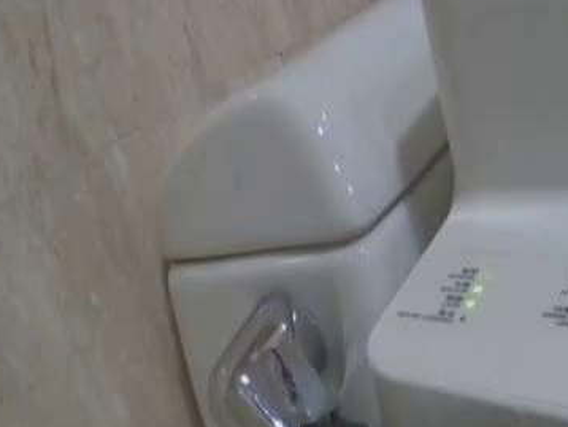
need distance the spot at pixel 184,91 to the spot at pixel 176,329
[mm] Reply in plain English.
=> Roughly 118 mm.
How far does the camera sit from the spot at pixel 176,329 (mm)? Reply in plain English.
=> The camera is 317 mm from the spot at pixel 176,329.
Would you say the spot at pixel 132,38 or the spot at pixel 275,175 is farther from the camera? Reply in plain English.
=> The spot at pixel 132,38 is further away.
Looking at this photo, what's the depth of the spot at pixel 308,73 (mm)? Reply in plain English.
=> I'd say 274 mm.
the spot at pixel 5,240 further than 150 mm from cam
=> yes
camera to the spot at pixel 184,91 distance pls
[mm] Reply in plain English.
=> Depth: 349 mm.
